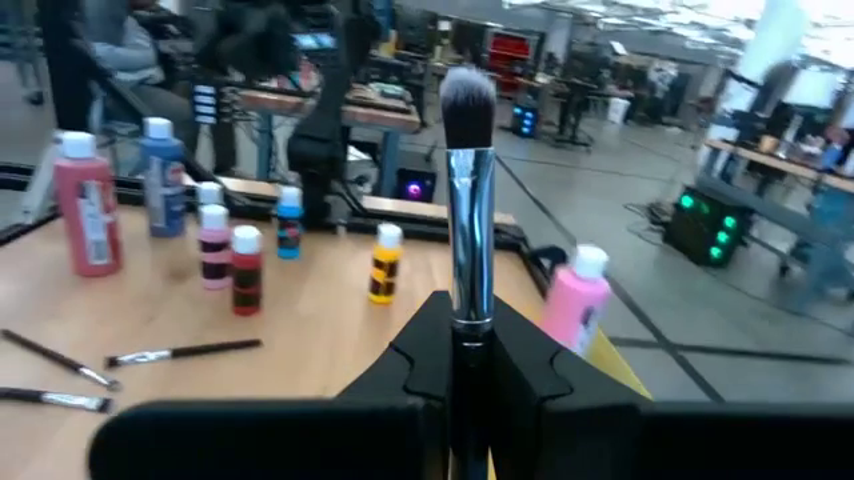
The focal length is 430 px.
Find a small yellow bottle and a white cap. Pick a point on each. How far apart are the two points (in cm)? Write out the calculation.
Small yellow bottle: at (390, 234), depth ~ 52.1 cm
White cap: at (591, 258), depth ~ 38.0 cm
Difference across the image ~ 19.0 cm
Depth difference = 52.1 - 38.0 = 14.1 cm
Straight-line distance = sqrt(difference across the image**2 + depth difference**2) = sqrt(19.0**2 + 14.1**2) = 23.7 cm
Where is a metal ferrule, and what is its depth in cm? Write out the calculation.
Pixel: (470, 162)
Edge pixels: (471, 150), (471, 334)
Span in pixels = 334 - 150 = 184 px
True span ~ 3.5 cm
Distance = focal length * true span / span in pixels = 430 * 3.5 / 184 = 8.2 cm
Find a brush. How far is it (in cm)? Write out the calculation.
Pixel: (467, 88)
Edge pixels: (466, 69), (481, 336)
Span in pixels = sqrt((481 - 466)**2 + (336 - 69)**2) = 267 px
True span ~ 5.0 cm
Distance = focal length * true span / span in pixels = 430 * 5.0 / 267 = 8.1 cm
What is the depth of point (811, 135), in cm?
281.1
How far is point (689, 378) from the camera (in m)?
1.94
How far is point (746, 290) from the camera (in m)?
2.90
